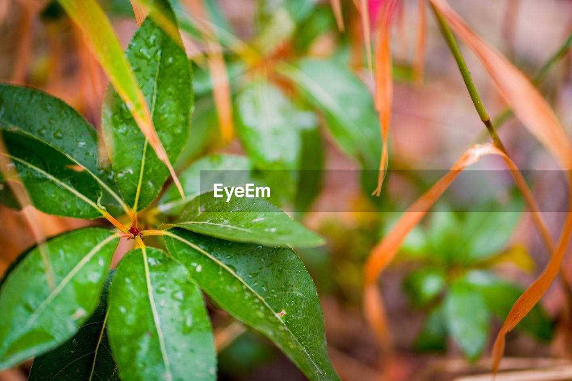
Measured from the camera, the orange dried grass blade at 414,217 is 20 cm away.
